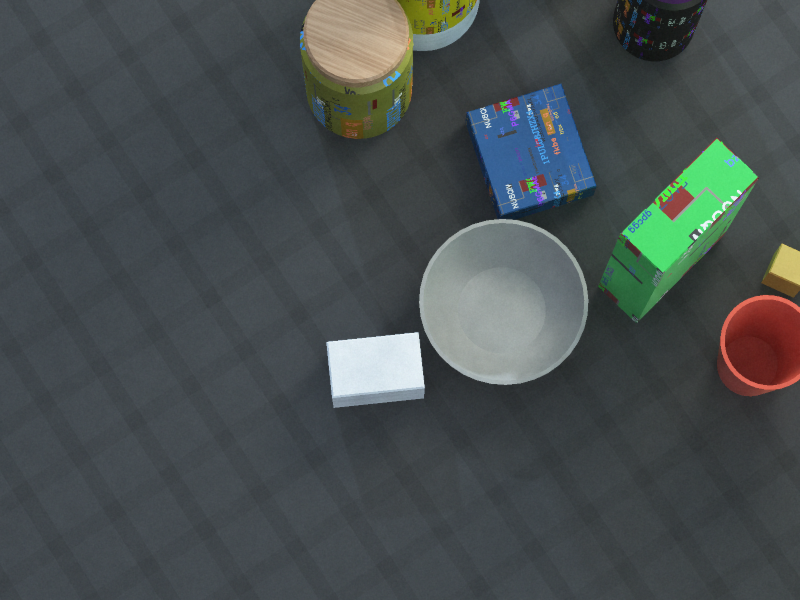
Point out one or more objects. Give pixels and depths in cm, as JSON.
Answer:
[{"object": "cup", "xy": [760, 346], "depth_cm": 169.5}, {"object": "jar", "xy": [357, 65], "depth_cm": 159.5}]

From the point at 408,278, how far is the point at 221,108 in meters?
0.193

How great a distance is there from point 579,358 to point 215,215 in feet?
0.959

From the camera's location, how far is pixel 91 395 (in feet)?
5.546

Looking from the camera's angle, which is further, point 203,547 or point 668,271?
point 203,547

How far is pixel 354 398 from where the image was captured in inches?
65.18

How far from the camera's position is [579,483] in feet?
5.505

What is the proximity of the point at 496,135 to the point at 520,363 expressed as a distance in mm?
171

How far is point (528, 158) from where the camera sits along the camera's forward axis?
169.8 centimetres

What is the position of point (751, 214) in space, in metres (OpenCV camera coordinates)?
(0.264, -0.064, 1.719)

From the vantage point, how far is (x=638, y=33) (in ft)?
5.538

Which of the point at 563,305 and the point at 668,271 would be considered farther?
the point at 563,305

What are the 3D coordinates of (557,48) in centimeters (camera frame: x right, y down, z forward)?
(12.0, -19.2, 174.5)

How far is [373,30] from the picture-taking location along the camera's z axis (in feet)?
5.249

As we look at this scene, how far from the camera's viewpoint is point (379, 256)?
5.617ft

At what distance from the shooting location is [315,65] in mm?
1600

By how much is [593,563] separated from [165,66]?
49.4cm
